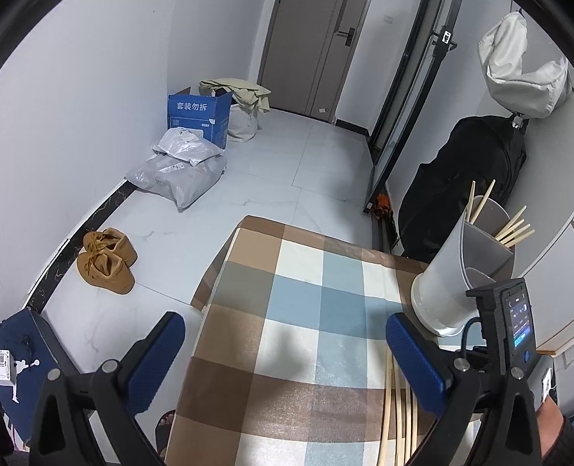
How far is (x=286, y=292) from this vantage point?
27.8cm

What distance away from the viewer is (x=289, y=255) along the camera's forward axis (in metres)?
0.32

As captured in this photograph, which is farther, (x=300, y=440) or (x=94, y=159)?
(x=94, y=159)

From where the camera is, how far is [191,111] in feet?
3.30

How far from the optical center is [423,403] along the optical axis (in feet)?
0.19

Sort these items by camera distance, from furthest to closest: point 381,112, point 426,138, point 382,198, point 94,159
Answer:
1. point 381,112
2. point 382,198
3. point 426,138
4. point 94,159

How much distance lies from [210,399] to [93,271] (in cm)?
65.9

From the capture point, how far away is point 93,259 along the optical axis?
0.57 m

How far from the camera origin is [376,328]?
0.27m

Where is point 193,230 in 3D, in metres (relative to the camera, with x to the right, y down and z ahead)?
(-0.361, -0.015, 0.866)

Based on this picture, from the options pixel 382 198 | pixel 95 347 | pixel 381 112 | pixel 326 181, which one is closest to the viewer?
pixel 95 347

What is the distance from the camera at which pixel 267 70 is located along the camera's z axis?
199.3cm

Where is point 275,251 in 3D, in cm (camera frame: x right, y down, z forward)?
(-1.6, 2.5, 32.0)

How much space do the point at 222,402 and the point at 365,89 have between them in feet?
8.30

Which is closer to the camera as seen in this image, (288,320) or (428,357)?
(428,357)

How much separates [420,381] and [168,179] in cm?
100.6

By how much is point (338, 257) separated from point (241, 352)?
0.20 meters

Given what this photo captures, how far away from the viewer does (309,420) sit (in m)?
0.17

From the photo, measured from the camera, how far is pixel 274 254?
1.036 ft

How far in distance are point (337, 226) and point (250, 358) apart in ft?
2.99

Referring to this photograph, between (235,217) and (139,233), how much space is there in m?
0.40

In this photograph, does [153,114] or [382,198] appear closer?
[153,114]

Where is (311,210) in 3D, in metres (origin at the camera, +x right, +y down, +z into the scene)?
(0.116, -0.108, 1.112)
